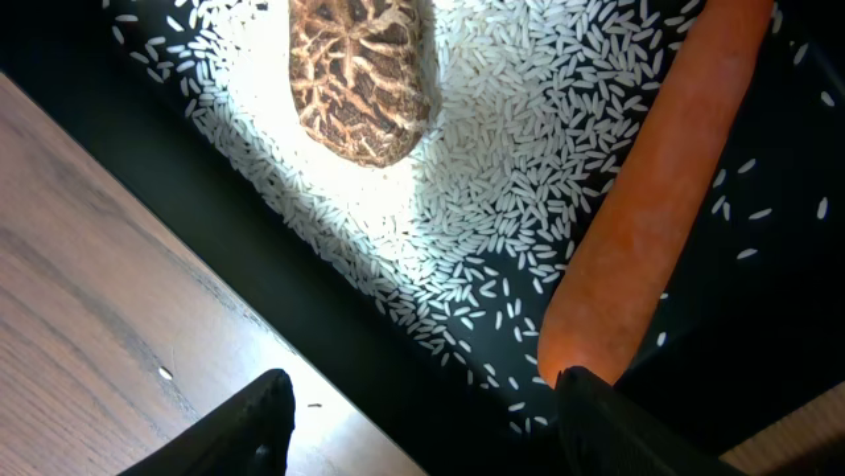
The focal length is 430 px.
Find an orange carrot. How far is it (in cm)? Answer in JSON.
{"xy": [660, 198], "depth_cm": 12.6}
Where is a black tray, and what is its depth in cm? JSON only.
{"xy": [779, 332], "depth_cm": 13.9}
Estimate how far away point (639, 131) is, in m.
0.135
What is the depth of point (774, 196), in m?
0.145
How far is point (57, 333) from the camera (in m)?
0.182
